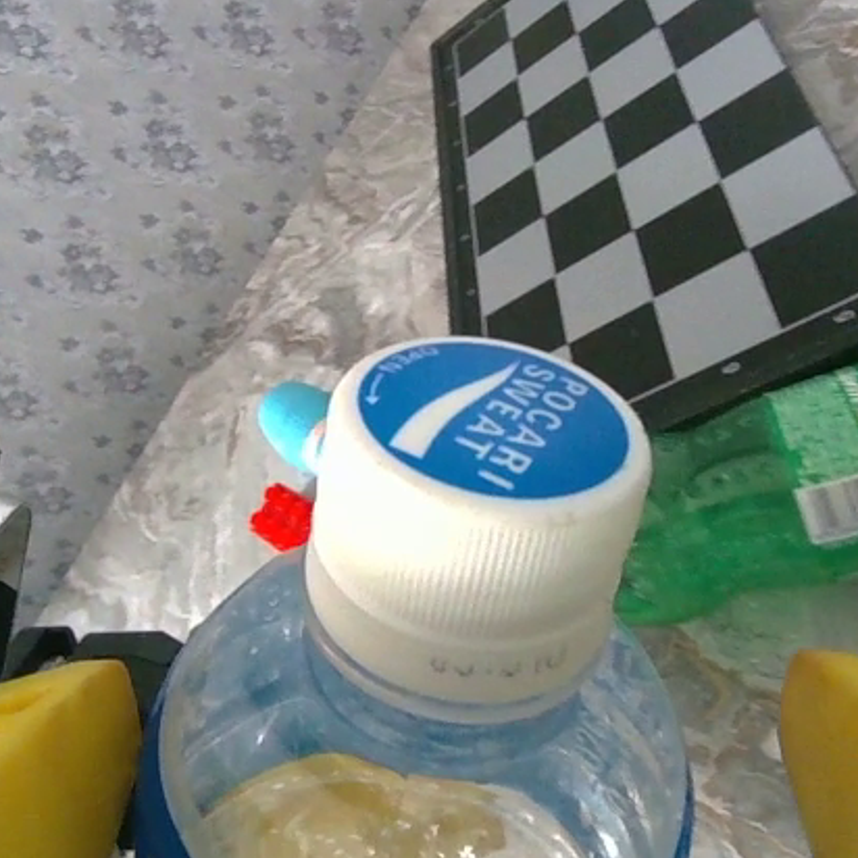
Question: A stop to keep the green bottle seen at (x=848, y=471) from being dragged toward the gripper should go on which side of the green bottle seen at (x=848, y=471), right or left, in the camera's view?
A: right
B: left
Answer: B: left

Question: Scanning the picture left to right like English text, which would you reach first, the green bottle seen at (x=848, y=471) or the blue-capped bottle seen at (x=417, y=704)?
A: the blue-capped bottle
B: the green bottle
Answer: A: the blue-capped bottle

